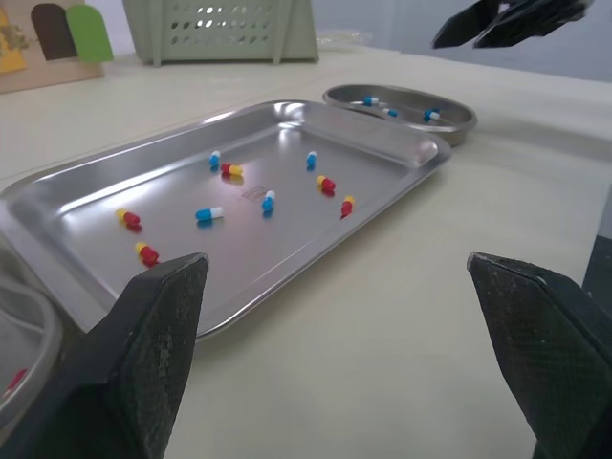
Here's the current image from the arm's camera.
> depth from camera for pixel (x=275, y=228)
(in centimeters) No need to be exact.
About 25 centimeters.
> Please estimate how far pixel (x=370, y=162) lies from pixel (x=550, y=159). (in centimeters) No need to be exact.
About 19 centimeters.
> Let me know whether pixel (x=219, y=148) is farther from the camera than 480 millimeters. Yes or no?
No.
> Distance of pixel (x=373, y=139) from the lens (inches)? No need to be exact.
About 14 inches.
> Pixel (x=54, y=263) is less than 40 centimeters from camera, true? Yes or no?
Yes.
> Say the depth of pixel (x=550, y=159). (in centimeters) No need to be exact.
About 37 centimeters.
